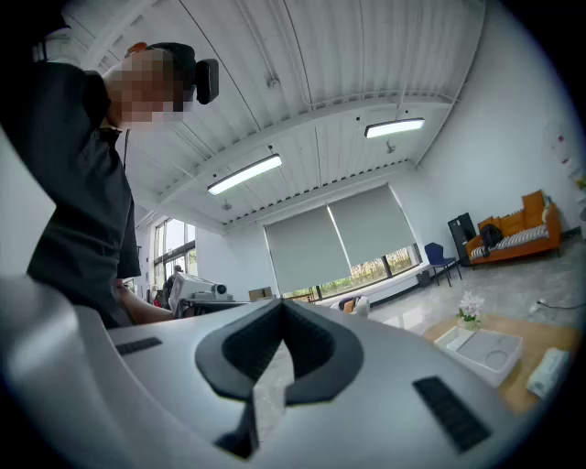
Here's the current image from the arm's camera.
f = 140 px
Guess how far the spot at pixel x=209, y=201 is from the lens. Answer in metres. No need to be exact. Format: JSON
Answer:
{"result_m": 2.77}
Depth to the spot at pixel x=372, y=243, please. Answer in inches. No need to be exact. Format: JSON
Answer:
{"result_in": 119}
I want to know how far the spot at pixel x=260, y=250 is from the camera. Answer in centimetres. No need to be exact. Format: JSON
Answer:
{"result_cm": 359}
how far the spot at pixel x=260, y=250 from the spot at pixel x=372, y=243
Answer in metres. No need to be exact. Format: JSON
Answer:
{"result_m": 2.82}
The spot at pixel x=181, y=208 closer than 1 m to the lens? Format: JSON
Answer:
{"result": false}
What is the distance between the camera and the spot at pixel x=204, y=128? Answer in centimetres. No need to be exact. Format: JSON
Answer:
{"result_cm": 135}
